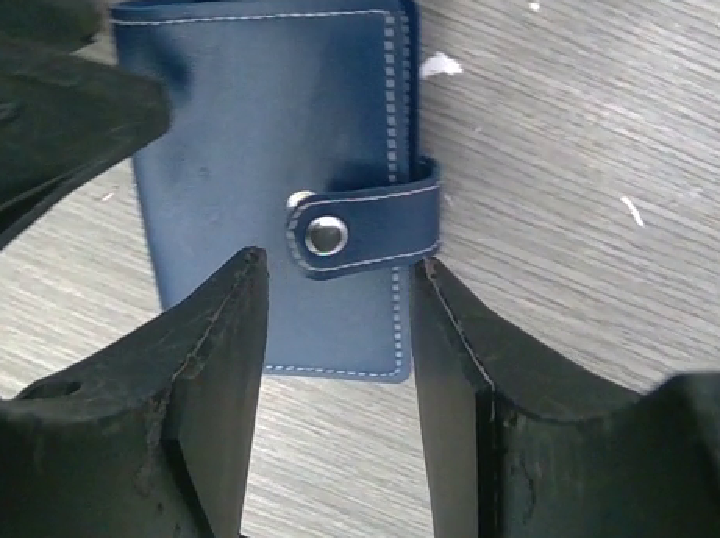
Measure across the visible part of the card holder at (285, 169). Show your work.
True size ≈ 7.9 cm
Edge pixels: (140, 198), (439, 181)
Size in the image = √((439 − 140)² + (198 − 181)²) = 299 px
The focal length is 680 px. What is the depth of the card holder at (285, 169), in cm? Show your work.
Depth = focal length × true size / size in the image = 680 × 7.9 / 299 = 18.0 cm
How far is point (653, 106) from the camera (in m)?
0.169
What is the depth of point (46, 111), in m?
0.132
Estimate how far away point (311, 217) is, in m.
0.162
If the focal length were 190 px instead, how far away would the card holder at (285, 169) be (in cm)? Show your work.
Depth = focal length × true size / size in the image = 190 × 7.9 / 299 = 5.0 cm
